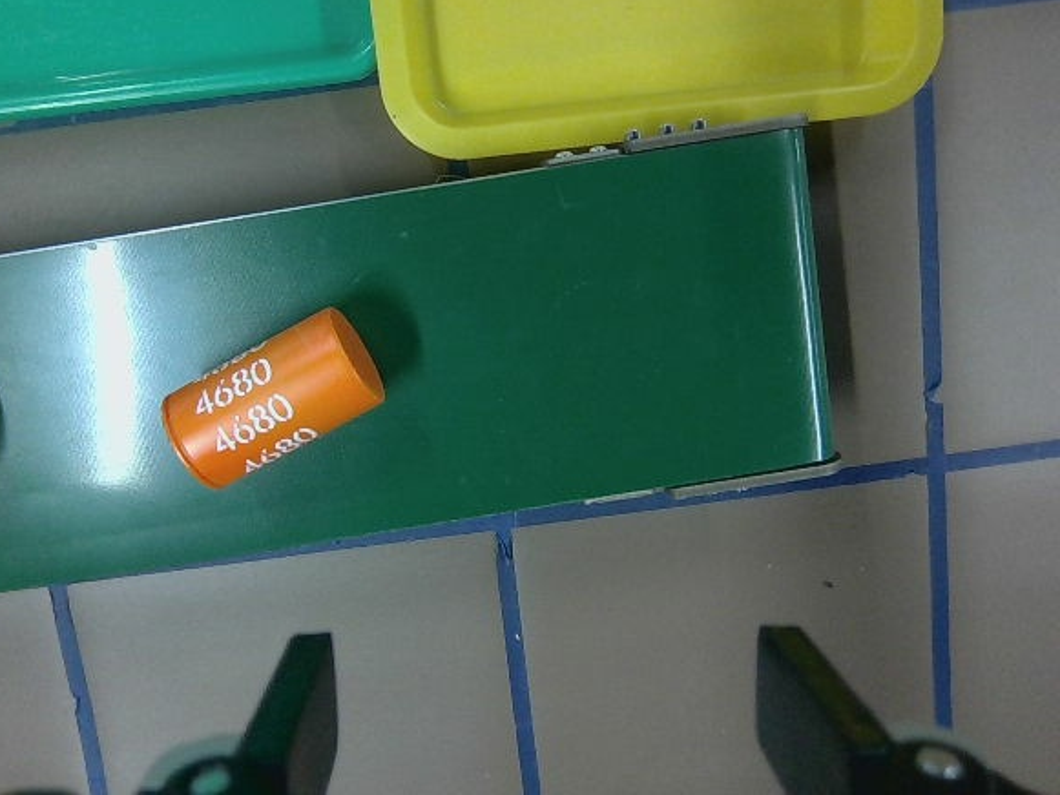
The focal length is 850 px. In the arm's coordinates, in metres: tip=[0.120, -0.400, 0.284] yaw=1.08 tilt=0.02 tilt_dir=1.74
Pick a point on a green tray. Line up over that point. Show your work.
Green tray: at (44, 19)
Spot straight below the gripper: (501, 435)
Offset right in the picture ~ -0.219 m
Offset up in the picture ~ 0.202 m
Picture right, in the arm's axes = (cos(yaw), sin(yaw)) = (cos(1.08), sin(1.08)) = (0.471, 0.882)
Picture up, in the arm's axes = (-sin(yaw), cos(yaw)) = (-0.882, 0.471)
Move = offset right * picture right + offset up * picture up = -0.219 * (0.471, 0.882) + 0.202 * (-0.882, 0.471) = (-0.281, -0.098) m
Target = tip + move = (0.120, -0.400) + (-0.281, -0.098) = (-0.161, -0.498) m
Distance to move = sqrt((-0.281)**2 + (-0.098)**2) = 0.298 m
Lined up to begin with (within 0.02 m)? 0.298 >= 0.02, so no
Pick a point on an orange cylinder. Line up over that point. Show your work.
Orange cylinder: at (276, 398)
Spot straight below the gripper: (501, 435)
Offset right in the picture ~ -0.094 m
Offset up in the picture ~ 0.023 m
Picture right, in the arm's axes = (cos(yaw), sin(yaw)) = (cos(1.08), sin(1.08)) = (0.471, 0.882)
Picture up, in the arm's axes = (-sin(yaw), cos(yaw)) = (-0.882, 0.471)
Move = offset right * picture right + offset up * picture up = -0.094 * (0.471, 0.882) + 0.023 * (-0.882, 0.471) = (-0.065, -0.072) m
Target = tip + move = (0.120, -0.400) + (-0.065, -0.072) = (0.055, -0.472) m
Distance to move = sqrt((-0.065)**2 + (-0.072)**2) = 0.097 m
Lined up to begin with (within 0.02 m)? 0.097 >= 0.02, so no
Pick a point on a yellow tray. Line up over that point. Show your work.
Yellow tray: at (531, 33)
Spot straight below the gripper: (501, 435)
Offset right in the picture ~ 0.019 m
Offset up in the picture ~ 0.191 m
Picture right, in the arm's axes = (cos(yaw), sin(yaw)) = (cos(1.08), sin(1.08)) = (0.471, 0.882)
Picture up, in the arm's axes = (-sin(yaw), cos(yaw)) = (-0.882, 0.471)
Move = offset right * picture right + offset up * picture up = 0.019 * (0.471, 0.882) + 0.191 * (-0.882, 0.471) = (-0.160, 0.107) m
Target = tip + move = (0.120, -0.400) + (-0.160, 0.107) = (-0.040, -0.293) m
Distance to move = sqrt((-0.160)**2 + 0.107**2) = 0.192 m
Lined up to begin with (within 0.02 m)? 0.192 >= 0.02, so no
